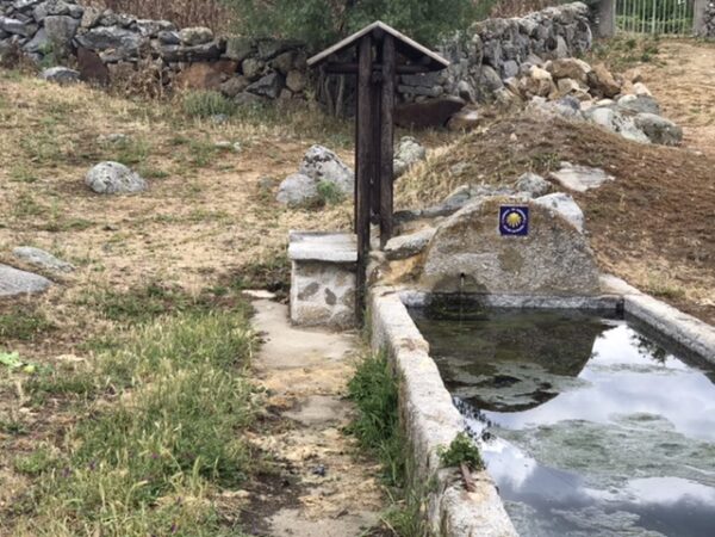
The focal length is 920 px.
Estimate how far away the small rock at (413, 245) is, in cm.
655.9
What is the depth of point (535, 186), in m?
8.180
